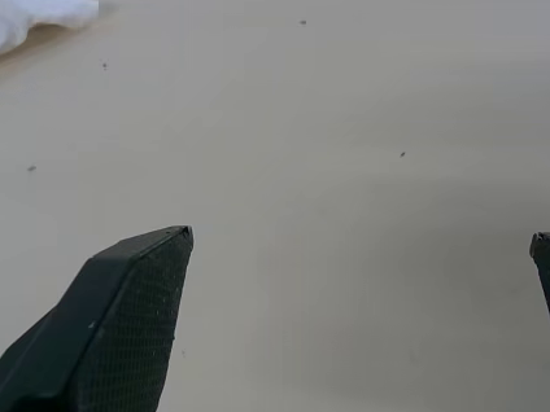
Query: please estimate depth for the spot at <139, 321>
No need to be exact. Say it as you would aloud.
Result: eight centimetres
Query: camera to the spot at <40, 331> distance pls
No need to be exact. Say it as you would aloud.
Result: six centimetres
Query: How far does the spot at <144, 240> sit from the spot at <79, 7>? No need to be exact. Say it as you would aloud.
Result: thirty-six centimetres
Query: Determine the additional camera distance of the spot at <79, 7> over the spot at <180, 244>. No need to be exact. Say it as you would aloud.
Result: twenty-nine centimetres
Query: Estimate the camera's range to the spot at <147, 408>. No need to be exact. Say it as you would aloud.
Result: eight centimetres
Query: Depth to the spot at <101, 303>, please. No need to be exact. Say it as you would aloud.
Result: seven centimetres
